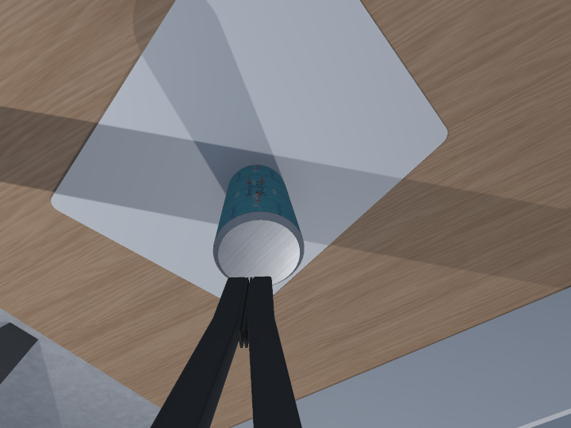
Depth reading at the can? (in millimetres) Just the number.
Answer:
169
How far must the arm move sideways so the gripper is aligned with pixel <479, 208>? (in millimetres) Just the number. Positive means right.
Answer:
278
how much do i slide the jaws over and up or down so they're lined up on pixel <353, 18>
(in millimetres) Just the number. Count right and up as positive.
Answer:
79, 129
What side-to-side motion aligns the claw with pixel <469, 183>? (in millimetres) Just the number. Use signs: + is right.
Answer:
251
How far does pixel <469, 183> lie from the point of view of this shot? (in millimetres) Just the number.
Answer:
318
